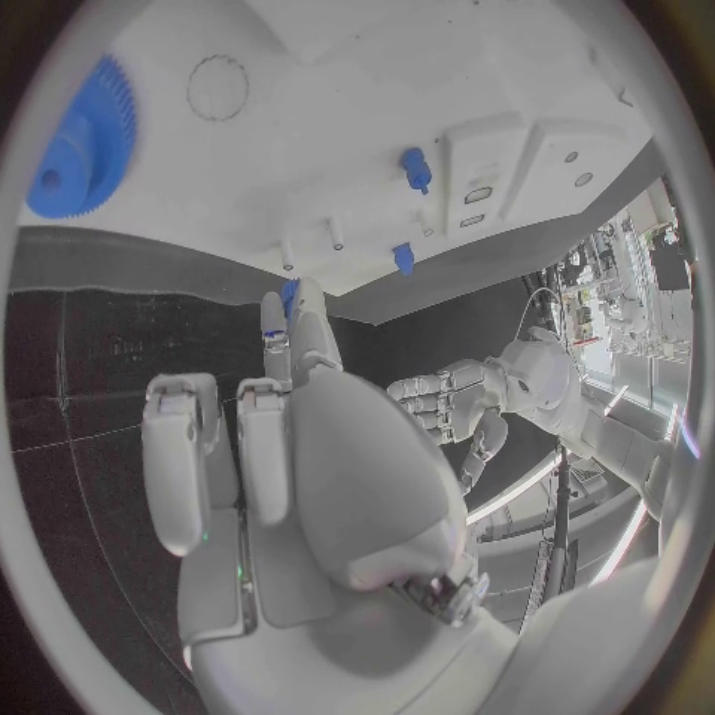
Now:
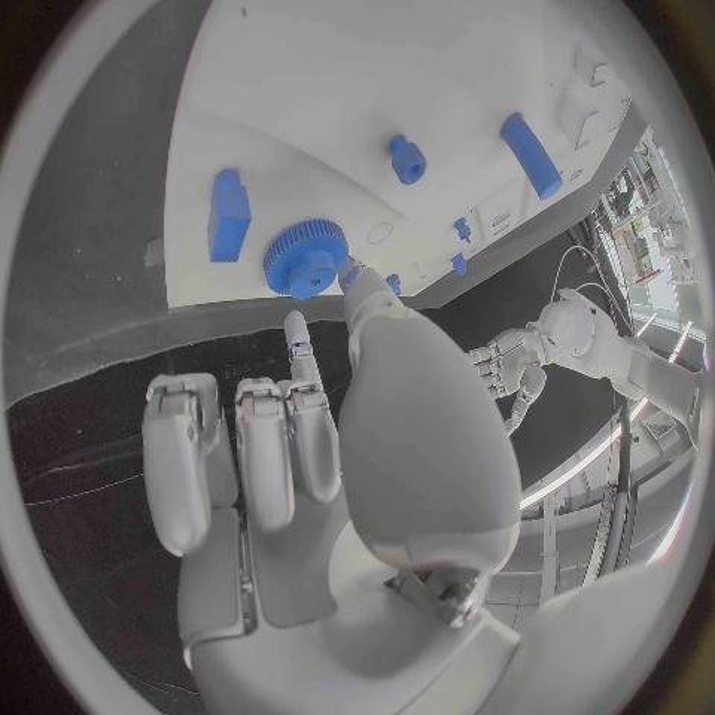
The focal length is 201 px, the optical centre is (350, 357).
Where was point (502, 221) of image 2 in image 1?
[478, 200]
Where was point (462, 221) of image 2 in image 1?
[418, 155]
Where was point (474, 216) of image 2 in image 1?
[440, 158]
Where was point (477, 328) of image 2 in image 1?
[413, 356]
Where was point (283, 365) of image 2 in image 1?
[186, 351]
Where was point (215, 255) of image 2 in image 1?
moved
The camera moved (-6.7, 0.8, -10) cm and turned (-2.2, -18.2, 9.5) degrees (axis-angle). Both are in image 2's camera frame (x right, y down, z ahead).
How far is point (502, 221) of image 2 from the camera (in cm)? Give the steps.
In image 1: (478, 200)
Lens distortion: too large to triangulate
Estimated depth ≈ 18.7 cm
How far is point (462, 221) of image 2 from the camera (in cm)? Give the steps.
In image 1: (418, 155)
Lens distortion: too large to triangulate
Estimated depth ≈ 17.3 cm
